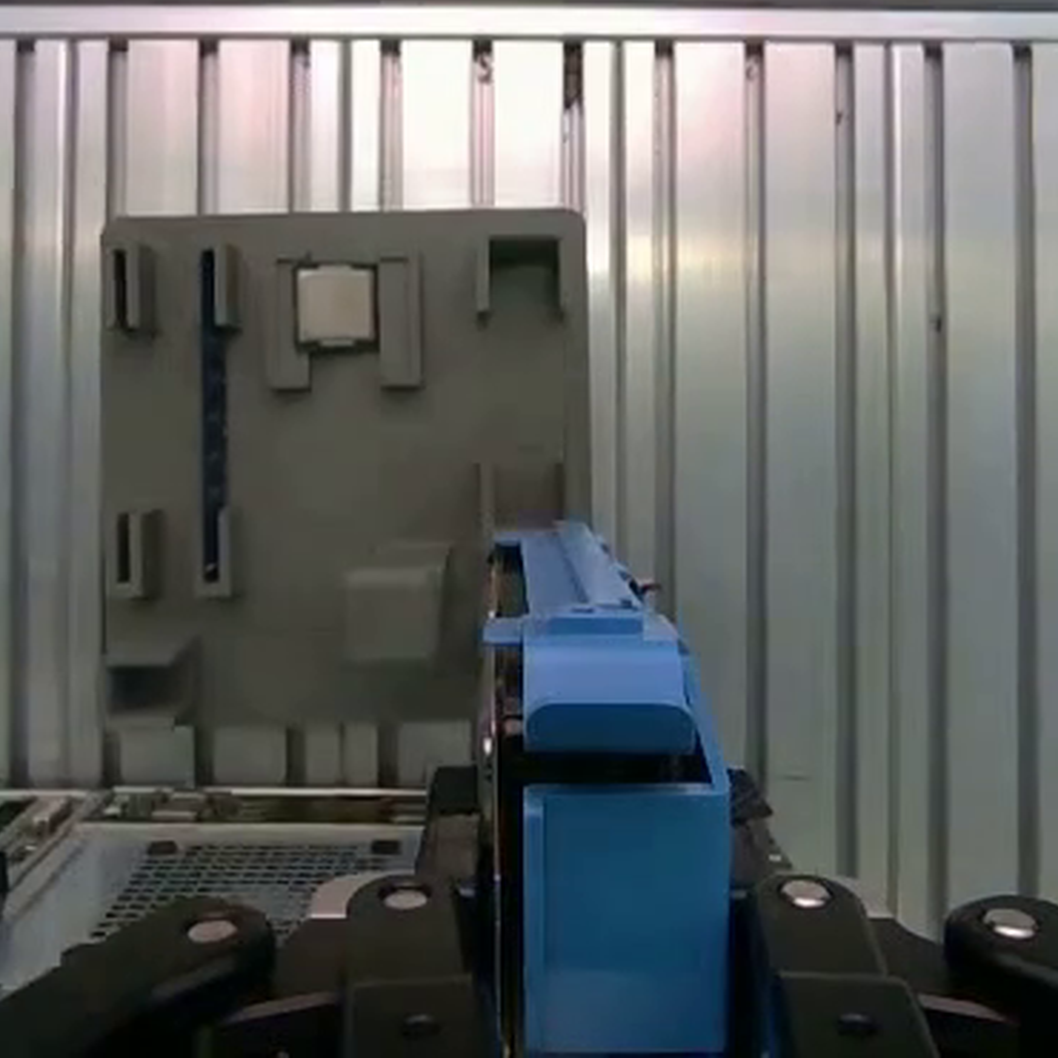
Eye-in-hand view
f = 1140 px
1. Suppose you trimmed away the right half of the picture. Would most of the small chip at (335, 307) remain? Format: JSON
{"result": "yes"}
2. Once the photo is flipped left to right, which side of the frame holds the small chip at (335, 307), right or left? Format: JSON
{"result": "right"}
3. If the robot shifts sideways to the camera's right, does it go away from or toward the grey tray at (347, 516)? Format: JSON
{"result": "away from"}
